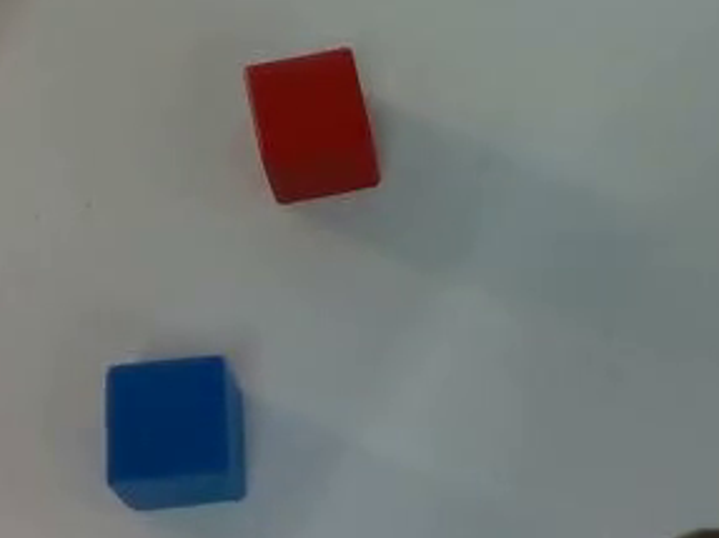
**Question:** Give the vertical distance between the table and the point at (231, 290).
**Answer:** 0 cm

